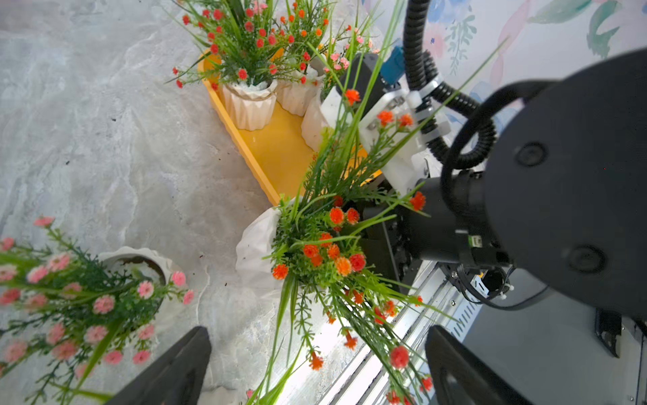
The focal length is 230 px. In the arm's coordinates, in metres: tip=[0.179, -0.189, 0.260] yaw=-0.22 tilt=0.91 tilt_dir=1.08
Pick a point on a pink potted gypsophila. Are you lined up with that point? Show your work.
Pink potted gypsophila: pixel (91, 301)
Where the gripper would land if lowered straight down: (258, 316)
Error right in the image: about -0.127 m
Error up in the image: about 0.015 m
Image right, in the arm's axes = (cos(yaw), sin(yaw)) = (cos(-0.22), sin(-0.22)) = (0.976, -0.218)
Image up, in the arm's axes = (-sin(yaw), cos(yaw)) = (0.218, 0.976)
Move = error right * image right + error up * image up = -0.127 * (0.976, -0.218) + 0.015 * (0.218, 0.976) = (-0.121, 0.042) m
Target = tip + move = (0.179, -0.189) + (-0.121, 0.042) = (0.058, -0.147) m
Distance to move = sqrt((-0.121)^2 + 0.042^2) = 0.128 m
Lined up (within 0.02 m)? 0.128 >= 0.02, so no
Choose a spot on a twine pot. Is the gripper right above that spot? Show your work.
Twine pot: pixel (250, 106)
Where the gripper would land if lowered straight down: (258, 316)
Error right in the image: about -0.046 m
Error up in the image: about 0.279 m
Image right, in the arm's axes = (cos(yaw), sin(yaw)) = (cos(-0.22), sin(-0.22)) = (0.976, -0.218)
Image up, in the arm's axes = (-sin(yaw), cos(yaw)) = (0.218, 0.976)
Move = error right * image right + error up * image up = -0.046 * (0.976, -0.218) + 0.279 * (0.218, 0.976) = (0.016, 0.282) m
Target = tip + move = (0.179, -0.189) + (0.016, 0.282) = (0.195, 0.093) m
Distance to move = sqrt(0.016^2 + 0.282^2) = 0.282 m
Lined up (within 0.02 m)? 0.282 >= 0.02, so no
